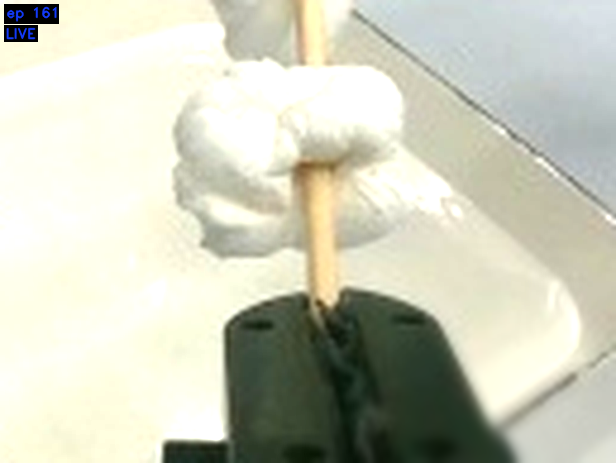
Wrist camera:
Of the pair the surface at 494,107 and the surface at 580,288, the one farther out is the surface at 494,107.
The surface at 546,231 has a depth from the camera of twenty-five centimetres.
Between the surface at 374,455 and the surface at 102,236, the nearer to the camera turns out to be the surface at 374,455.
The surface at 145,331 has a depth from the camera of twenty centimetres.
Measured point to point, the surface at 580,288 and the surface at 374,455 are seventeen centimetres apart.
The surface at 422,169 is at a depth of twenty-six centimetres.
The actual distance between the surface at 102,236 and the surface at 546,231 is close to ten centimetres.
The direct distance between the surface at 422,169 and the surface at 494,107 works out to four centimetres.
